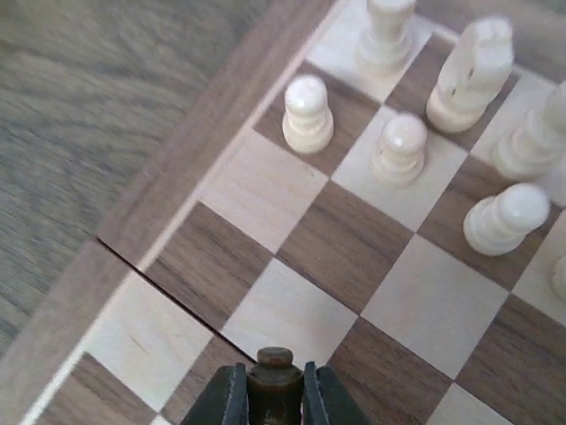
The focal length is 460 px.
more distant of the spot at pixel (211, 279) / the spot at pixel (558, 105): The spot at pixel (211, 279).
the spot at pixel (492, 172) camera range: 138 millimeters.
real distance the spot at pixel (464, 207) to the spot at pixel (492, 172): 14 millimeters.
closer to viewer the spot at pixel (478, 388) vs the spot at pixel (111, 83): The spot at pixel (478, 388).
